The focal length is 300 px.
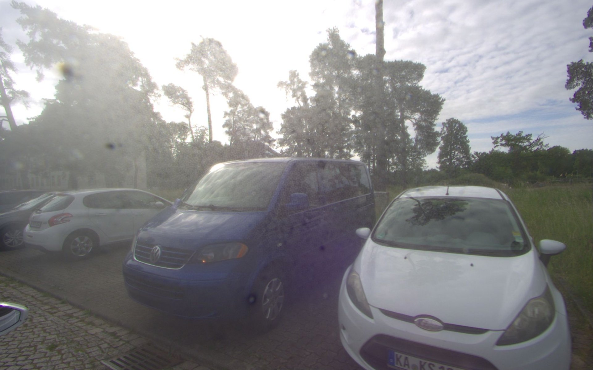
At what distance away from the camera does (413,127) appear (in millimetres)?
46345

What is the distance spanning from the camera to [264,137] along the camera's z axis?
60636 millimetres

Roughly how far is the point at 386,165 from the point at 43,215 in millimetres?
13566

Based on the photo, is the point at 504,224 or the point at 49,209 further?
the point at 49,209

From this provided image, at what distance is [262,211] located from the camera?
336cm

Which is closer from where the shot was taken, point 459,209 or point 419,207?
point 459,209

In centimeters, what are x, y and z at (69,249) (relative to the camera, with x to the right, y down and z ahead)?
(-475, 120, 635)

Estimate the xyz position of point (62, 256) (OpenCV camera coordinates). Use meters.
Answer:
(-5.30, 1.44, 6.87)

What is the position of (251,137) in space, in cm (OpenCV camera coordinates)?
(-946, -1054, 6309)

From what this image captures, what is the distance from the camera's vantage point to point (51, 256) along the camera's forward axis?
270 inches

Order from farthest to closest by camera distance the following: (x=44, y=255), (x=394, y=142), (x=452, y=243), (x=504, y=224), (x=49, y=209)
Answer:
1. (x=394, y=142)
2. (x=44, y=255)
3. (x=49, y=209)
4. (x=452, y=243)
5. (x=504, y=224)

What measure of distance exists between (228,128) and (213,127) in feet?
103

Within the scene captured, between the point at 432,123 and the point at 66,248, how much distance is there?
45650 millimetres

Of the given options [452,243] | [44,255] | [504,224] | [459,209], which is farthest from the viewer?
[44,255]

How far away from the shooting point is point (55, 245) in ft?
20.3

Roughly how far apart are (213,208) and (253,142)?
63.4m

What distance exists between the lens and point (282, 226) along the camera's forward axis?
3.44m

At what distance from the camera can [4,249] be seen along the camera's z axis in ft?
25.2

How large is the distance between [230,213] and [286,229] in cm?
66

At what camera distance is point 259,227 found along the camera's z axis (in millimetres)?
3165

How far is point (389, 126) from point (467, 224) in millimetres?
41035

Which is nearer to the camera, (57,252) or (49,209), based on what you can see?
(49,209)

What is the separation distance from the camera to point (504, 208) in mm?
3657
